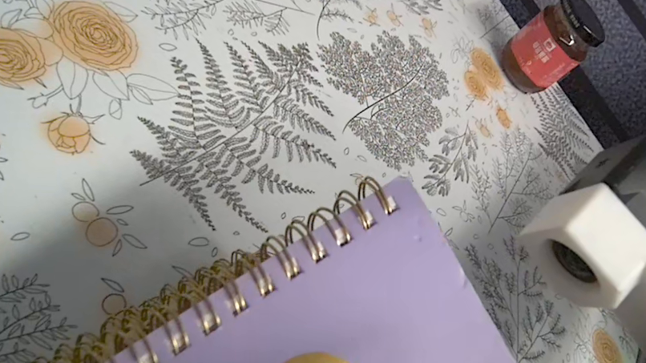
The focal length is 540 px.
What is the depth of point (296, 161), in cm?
31.2
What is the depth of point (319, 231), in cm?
15.7
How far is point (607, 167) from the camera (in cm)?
17.7
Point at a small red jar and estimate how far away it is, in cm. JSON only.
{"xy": [546, 50], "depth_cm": 51.6}
